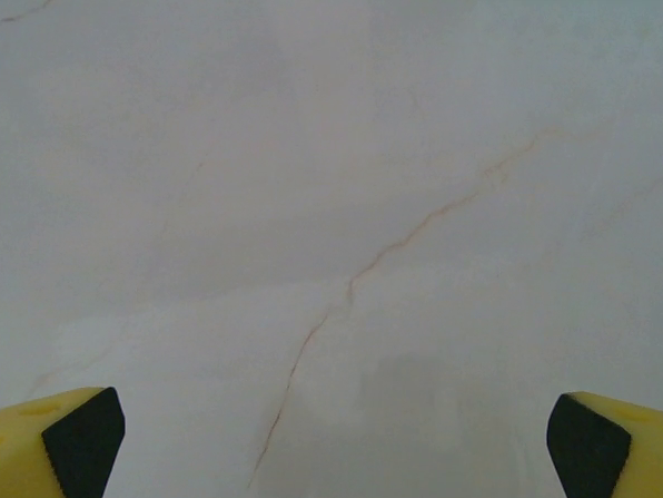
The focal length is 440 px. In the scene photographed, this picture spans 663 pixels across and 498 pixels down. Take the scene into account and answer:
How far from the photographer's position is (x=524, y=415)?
0.156 metres

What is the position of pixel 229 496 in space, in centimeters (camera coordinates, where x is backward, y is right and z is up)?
(-16.1, -3.8, -9.3)

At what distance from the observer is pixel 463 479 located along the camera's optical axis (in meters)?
0.153

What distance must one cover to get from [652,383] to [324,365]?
0.386ft

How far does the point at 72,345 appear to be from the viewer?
0.188 metres

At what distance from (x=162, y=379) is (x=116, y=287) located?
4.7cm

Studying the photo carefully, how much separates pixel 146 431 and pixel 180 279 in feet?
0.207

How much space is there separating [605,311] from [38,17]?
32.3 cm

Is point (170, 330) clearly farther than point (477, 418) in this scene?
Yes

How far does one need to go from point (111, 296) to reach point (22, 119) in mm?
117

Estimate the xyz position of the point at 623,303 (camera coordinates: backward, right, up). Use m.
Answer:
(-0.162, 0.109, -0.020)

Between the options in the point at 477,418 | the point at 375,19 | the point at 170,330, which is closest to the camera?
the point at 477,418

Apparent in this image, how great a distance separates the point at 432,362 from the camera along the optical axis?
0.544ft

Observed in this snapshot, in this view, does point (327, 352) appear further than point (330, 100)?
No

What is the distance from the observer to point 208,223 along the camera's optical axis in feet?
0.642

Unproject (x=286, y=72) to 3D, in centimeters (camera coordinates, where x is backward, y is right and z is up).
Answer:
(-21.3, -2.2, 8.5)

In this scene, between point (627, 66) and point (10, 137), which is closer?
point (627, 66)

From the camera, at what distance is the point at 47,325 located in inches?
7.55

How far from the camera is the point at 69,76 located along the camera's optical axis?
0.763ft

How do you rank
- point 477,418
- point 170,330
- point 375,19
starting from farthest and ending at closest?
point 375,19 > point 170,330 > point 477,418

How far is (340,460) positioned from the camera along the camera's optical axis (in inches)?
6.28

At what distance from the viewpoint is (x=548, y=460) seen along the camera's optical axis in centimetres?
15.1

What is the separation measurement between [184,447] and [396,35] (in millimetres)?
205
